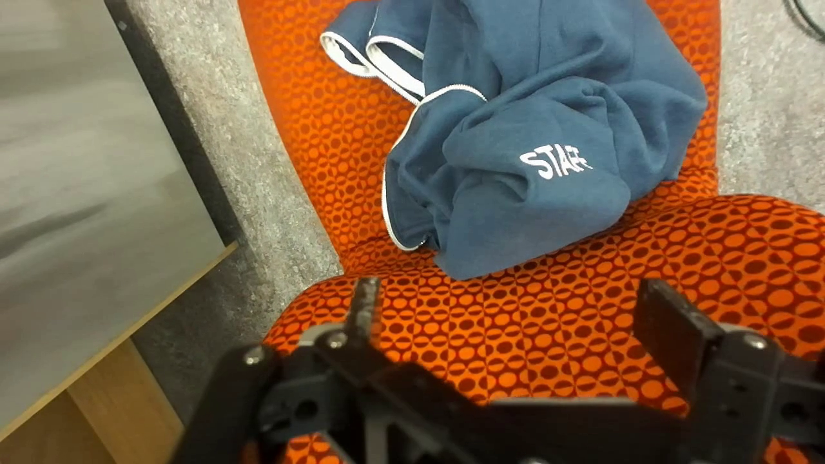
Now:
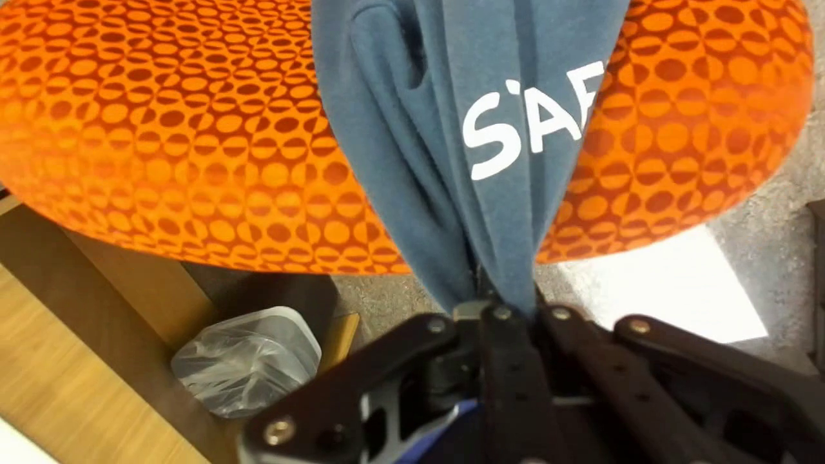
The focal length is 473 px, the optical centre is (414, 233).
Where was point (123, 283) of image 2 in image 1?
[103, 433]
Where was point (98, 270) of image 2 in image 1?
[81, 420]
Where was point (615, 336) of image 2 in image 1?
on the gripper
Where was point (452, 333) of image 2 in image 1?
on the gripper
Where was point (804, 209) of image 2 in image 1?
hidden
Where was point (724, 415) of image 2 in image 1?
on the gripper
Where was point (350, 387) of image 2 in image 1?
on the gripper
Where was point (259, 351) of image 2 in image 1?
out of view
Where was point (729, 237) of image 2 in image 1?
hidden
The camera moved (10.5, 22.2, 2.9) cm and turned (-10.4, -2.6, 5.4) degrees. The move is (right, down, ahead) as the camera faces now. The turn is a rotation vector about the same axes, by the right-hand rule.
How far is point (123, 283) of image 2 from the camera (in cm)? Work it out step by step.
Match in image 1: (103, 433)
Lens distortion: small
Corrected for the turn = (103, 433) rotated by (10.4, 2.6, -5.4) degrees = (165, 359)
Parallax in y = 359 − 283 = 76 px
Pixels from centre = 359 − 233 = 126 px
Depth = (focal length × move down − pixels from centre × move ahead) ÷ parallax = (473 × 22.2 − 126 × 2.9) ÷ 76 = (10500.6 − 365.4) ÷ 76 = 10135.2 ÷ 76 = 133.4 cm
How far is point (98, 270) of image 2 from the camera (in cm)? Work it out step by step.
Match in image 1: (81, 420)
Lens distortion: small
Corrected for the turn = (81, 420) rotated by (10.4, 2.6, -5.4) degrees = (143, 349)
Parallax in y = 349 − 270 = 79 px
Pixels from centre = 349 − 233 = 116 px
Depth = (focal length × move down − pixels from centre × move ahead) ÷ parallax = (473 × 22.2 − 116 × 2.9) ÷ 79 = (10500.6 − 336.4) ÷ 79 = 10164.2 ÷ 79 = 128.7 cm
